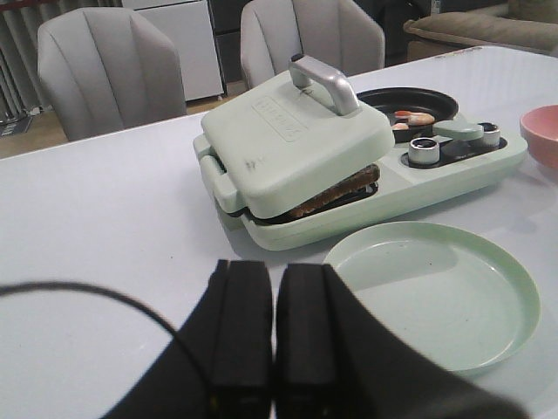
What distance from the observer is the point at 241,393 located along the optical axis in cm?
7.2

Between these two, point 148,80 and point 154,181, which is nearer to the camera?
point 154,181

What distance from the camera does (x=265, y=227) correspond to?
417 millimetres

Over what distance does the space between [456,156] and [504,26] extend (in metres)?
1.320

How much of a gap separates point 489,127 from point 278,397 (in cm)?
50.7

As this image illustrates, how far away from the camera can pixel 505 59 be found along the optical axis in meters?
0.980

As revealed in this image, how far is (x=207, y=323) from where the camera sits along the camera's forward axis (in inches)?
3.36

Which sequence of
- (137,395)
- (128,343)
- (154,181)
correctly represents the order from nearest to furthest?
(137,395) → (128,343) → (154,181)

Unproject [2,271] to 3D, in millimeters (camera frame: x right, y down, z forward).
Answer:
(-326, 95, 506)

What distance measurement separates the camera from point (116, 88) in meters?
1.630

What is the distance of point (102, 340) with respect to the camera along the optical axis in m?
0.394

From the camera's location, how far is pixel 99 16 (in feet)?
5.144

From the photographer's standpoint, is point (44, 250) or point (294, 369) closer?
point (294, 369)

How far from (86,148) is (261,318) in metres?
0.808

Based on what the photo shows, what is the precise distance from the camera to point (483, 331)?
1.144 ft

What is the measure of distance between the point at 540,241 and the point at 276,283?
0.275m

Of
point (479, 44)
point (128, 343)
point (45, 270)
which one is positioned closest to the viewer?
point (128, 343)

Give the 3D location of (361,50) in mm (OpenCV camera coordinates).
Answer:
(262, -450, 1381)

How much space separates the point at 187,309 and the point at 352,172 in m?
0.209

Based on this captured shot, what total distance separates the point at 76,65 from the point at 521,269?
1560 mm

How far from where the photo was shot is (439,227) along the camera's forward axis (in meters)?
0.444

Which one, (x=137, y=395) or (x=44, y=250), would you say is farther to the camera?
(x=44, y=250)

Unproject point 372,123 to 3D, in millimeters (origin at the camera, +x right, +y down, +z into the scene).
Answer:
(90, -65, 416)
